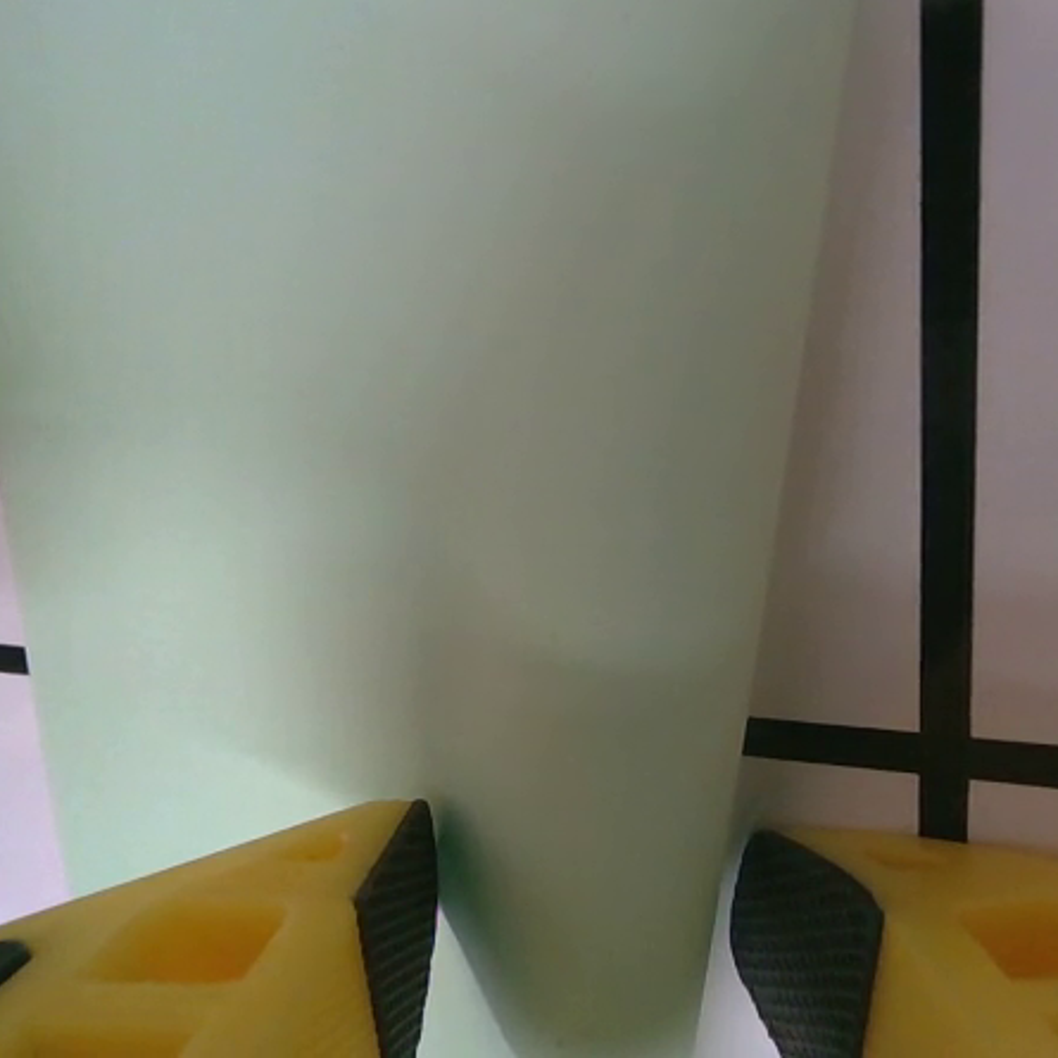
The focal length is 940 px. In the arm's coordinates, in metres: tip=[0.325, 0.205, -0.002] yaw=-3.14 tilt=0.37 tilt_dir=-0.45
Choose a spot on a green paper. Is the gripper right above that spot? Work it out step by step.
Green paper: at (388, 238)
Going straight down, the gripper lands at: (616, 844)
Error right in the picture: about -0.013 m
Error up in the picture: about 0.058 m
Picture right, in the arm's axes = (cos(yaw), sin(yaw)) = (cos(-3.14), sin(-3.14)) = (-1.000, -0.002)
Picture up, in the arm's axes = (-sin(yaw), cos(yaw)) = (0.002, -1.000)
Move = error right * picture right + error up * picture up = -0.013 * (-1.000, -0.002) + 0.058 * (0.002, -1.000) = (0.013, -0.058) m
New position = tip + move = (0.325, 0.205) + (0.013, -0.058) = (0.338, 0.147) m
Distance to move = sqrt(0.013^2 + (-0.058)^2) = 0.059 m
Lined up (within 0.02 m)? 0.059 >= 0.02, so no
